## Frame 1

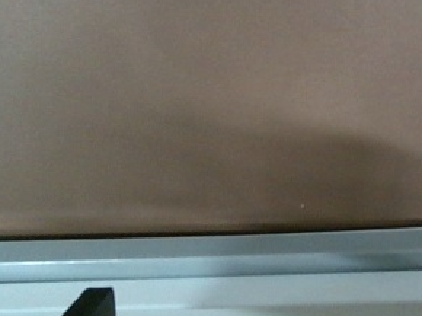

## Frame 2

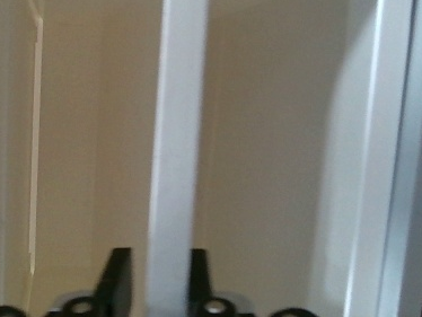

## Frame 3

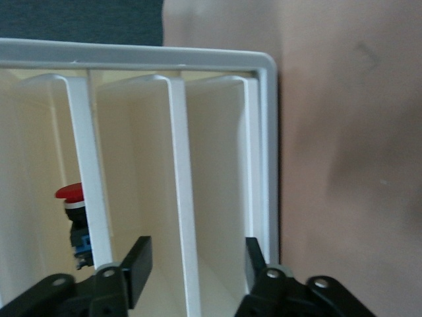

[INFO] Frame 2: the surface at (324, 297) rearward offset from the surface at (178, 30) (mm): 58
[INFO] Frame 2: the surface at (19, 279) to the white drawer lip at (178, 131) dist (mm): 231
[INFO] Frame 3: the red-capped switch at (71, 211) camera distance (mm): 232
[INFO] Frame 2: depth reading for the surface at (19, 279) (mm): 294
